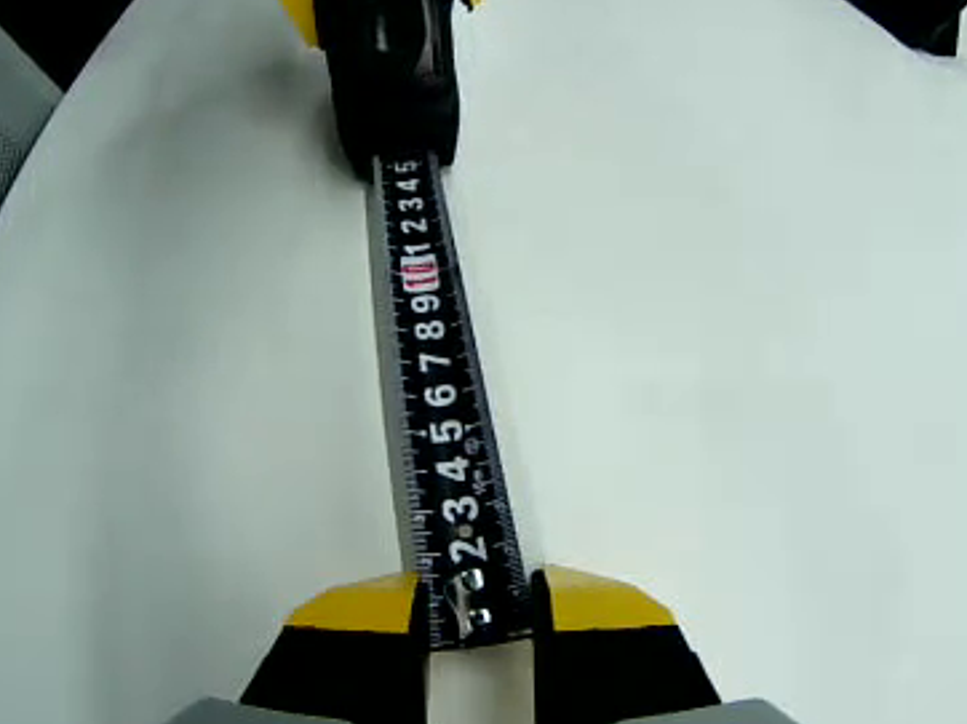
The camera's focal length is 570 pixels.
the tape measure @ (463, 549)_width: 1.0 in
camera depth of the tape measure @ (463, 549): 4.7 in
